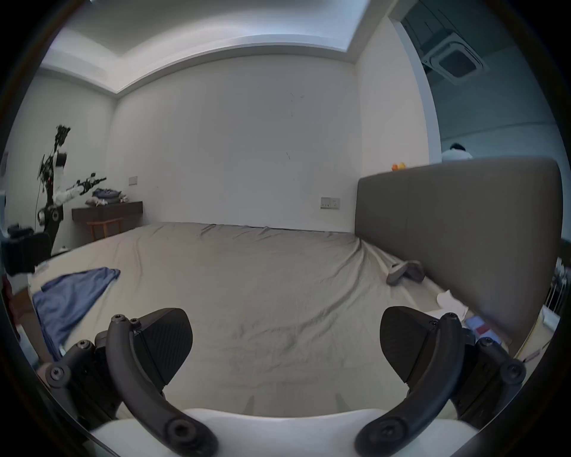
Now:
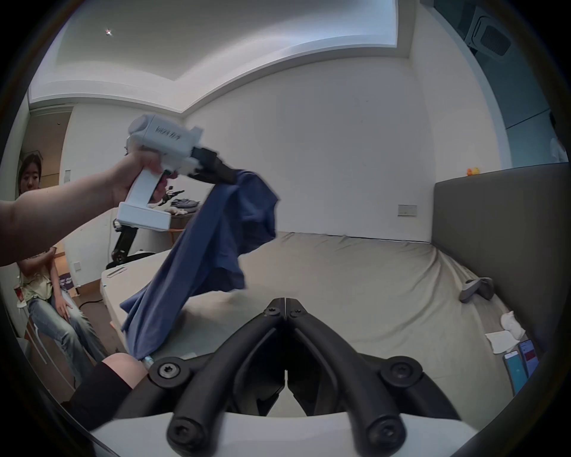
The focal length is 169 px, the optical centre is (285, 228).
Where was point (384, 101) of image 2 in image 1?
[320, 99]
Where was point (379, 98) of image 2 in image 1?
[315, 96]
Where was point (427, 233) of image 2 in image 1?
[350, 224]
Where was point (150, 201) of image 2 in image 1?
moved
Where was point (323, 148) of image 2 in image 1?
[250, 139]
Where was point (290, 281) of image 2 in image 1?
[205, 271]
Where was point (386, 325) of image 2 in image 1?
[308, 310]
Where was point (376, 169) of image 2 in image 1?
[301, 162]
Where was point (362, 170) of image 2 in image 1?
[287, 163]
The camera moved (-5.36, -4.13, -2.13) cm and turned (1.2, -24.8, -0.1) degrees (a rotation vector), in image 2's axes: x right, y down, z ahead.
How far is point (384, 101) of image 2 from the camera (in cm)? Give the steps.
In image 1: (320, 99)
Lens distortion: too large to triangulate
Estimated depth ≈ 104.4 cm
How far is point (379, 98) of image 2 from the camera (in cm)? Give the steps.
In image 1: (315, 96)
Lens distortion: too large to triangulate
Estimated depth ≈ 106.1 cm
